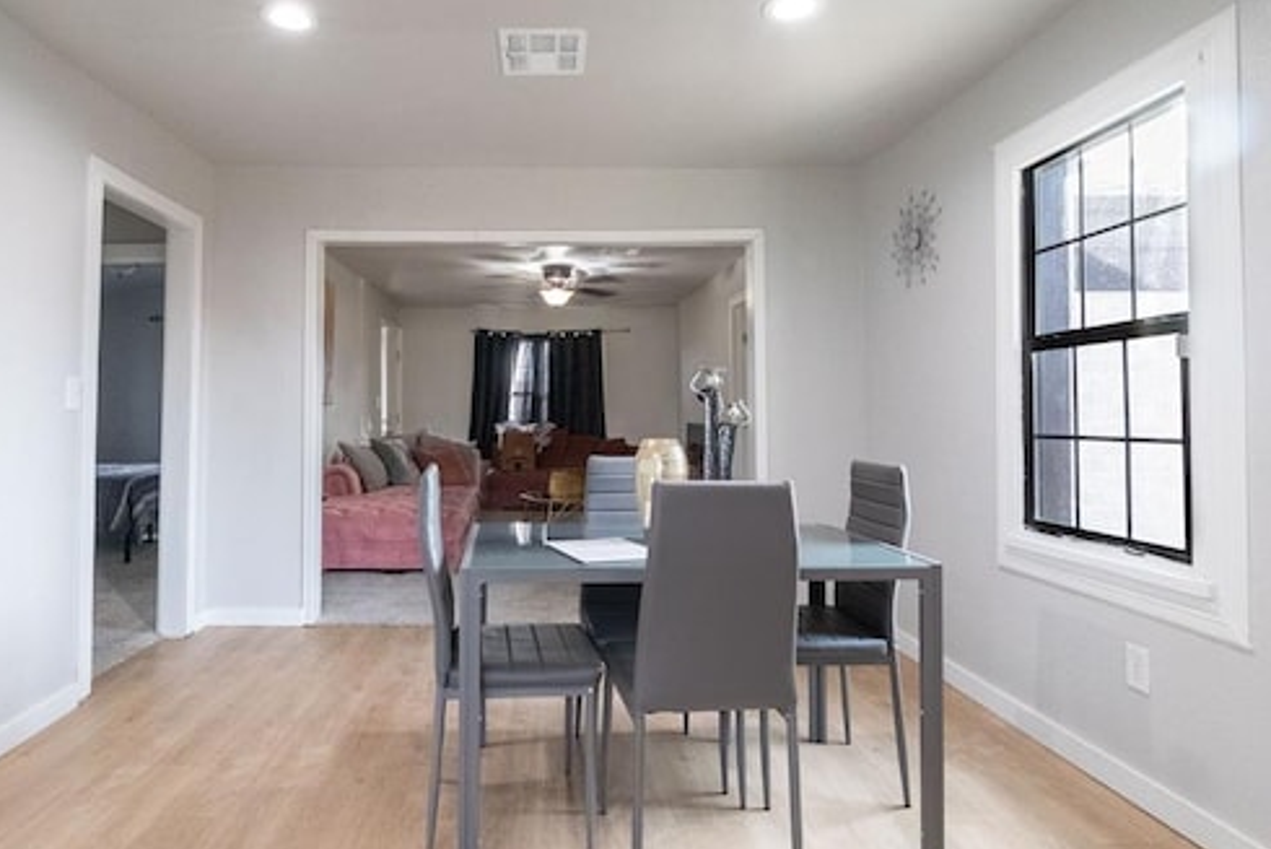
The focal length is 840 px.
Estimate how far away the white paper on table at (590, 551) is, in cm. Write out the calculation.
Edge pixels: (556, 551), (646, 548)
True size ~ 24.0 cm
Size in pixels = sqrt((646 - 556)**2 + (551 - 548)**2) = 90 px
Distance = focal length * true size / size in pixels = 840 * 24.0 / 90 = 224.0 cm
